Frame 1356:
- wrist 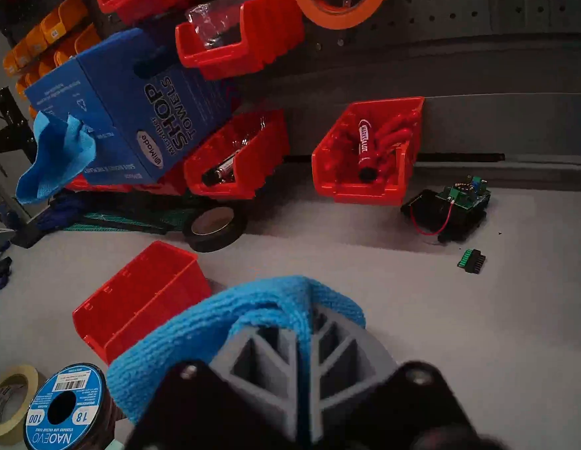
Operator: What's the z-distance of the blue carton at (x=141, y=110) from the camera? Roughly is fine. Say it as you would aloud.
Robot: Four hundred one millimetres
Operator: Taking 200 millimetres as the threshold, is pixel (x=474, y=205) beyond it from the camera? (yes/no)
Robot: Yes
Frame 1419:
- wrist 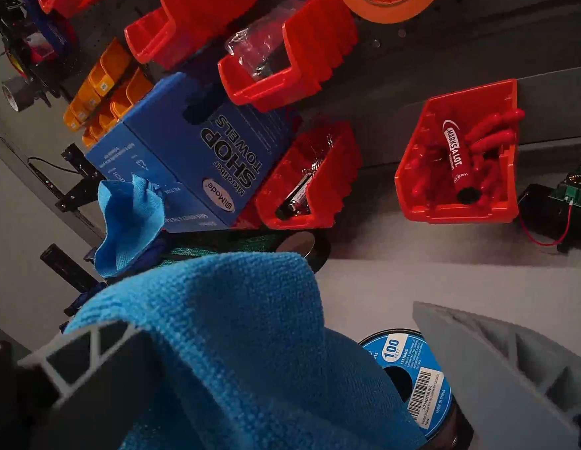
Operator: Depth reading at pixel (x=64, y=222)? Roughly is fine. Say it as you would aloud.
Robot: Two thousand two hundred four millimetres
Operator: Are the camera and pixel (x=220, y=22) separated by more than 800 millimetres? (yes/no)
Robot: No
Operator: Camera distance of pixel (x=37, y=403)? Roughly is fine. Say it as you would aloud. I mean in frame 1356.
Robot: Two hundred sixty-seven millimetres
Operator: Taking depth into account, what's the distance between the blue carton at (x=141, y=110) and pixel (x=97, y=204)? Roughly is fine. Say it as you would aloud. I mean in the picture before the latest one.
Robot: Five hundred forty-eight millimetres
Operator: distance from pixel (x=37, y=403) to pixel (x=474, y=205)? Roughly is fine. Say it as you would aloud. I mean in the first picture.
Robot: Five hundred twenty-seven millimetres
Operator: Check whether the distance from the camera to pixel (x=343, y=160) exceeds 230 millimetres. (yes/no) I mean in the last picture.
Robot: Yes
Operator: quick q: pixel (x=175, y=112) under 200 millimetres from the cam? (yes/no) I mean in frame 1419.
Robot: No
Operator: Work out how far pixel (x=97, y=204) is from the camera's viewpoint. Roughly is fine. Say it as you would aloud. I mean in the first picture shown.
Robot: Eight hundred thirty-four millimetres
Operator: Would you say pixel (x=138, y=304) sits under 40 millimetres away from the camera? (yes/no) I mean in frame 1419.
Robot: No
